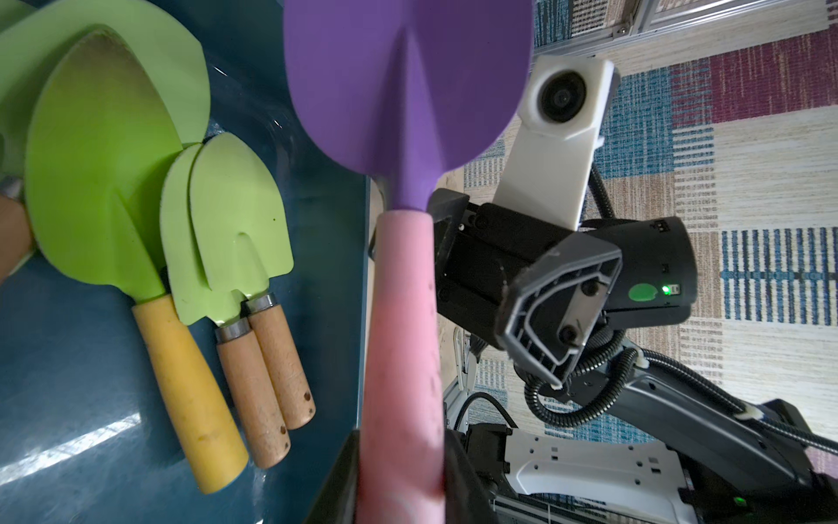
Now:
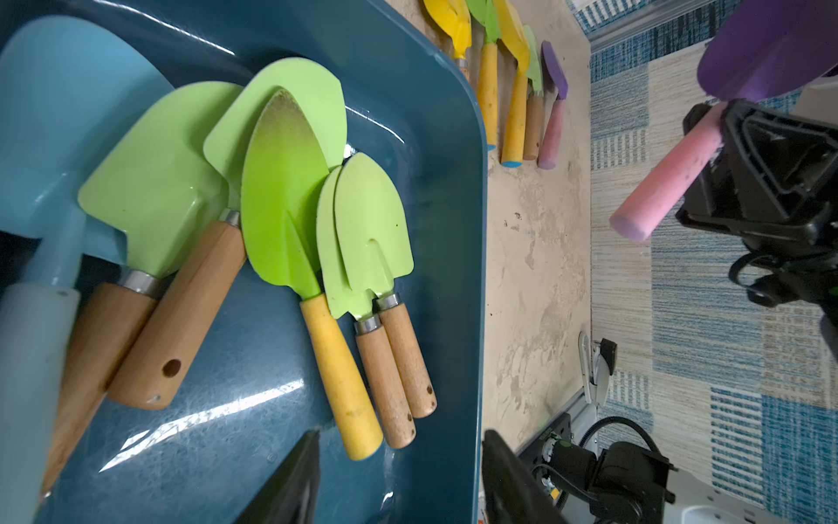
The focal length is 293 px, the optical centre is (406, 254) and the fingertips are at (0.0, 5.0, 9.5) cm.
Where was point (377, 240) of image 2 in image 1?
[249, 234]
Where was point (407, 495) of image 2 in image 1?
[281, 519]
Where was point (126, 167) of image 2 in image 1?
out of view
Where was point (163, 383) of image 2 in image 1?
out of view
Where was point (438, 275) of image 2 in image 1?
[320, 275]
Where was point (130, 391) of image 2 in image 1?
out of view
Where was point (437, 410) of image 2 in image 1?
[315, 417]
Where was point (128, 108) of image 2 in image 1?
out of view
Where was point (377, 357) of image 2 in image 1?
[244, 367]
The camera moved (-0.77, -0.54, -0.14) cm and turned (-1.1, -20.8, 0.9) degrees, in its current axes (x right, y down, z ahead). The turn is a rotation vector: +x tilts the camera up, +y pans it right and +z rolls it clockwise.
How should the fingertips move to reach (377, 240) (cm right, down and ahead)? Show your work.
In image 1: (249, 234)
Lens distortion: small
Corrected for the turn = (249, 234) rotated by (1.1, 20.8, -0.9) degrees = (368, 232)
Parallax in x = 368 - 377 = -9 px, too small to triangulate
Depth ≈ 21.5 cm
Right of the camera = (x - centre x) · depth / focal length = (377 - 406) · 21.5 / 293 = -2.1 cm
Down from the camera = (y - centre y) · depth / focal length = (240 - 254) · 21.5 / 293 = -1.0 cm
From the fingertips = (right, down, depth) - fingertips = (-2.1, -1.0, 21.5) - (0.0, 5.0, 9.5) = (-2.1, -6.0, 12.0) cm
Between the fingers? no
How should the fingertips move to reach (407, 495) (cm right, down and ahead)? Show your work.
In image 1: (281, 519)
Lens distortion: small
Corrected for the turn = (281, 519) rotated by (1.1, 20.8, -0.9) degrees = (399, 490)
Parallax in x = 399 - 407 = -8 px, too small to triangulate
Depth ≈ 24.5 cm
Right of the camera ≈ 0.1 cm
Down from the camera ≈ 18.9 cm
From the fingertips = (right, down, depth) - fingertips = (0.1, 18.9, 24.5) - (0.0, 5.0, 9.5) = (0.1, 13.9, 15.0) cm
Between the fingers? no
